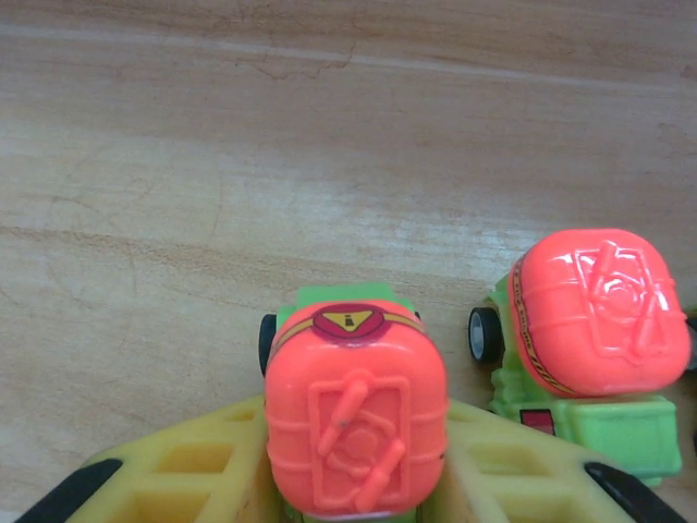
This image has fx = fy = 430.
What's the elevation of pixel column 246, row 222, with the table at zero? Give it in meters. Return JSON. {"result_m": 0.000}
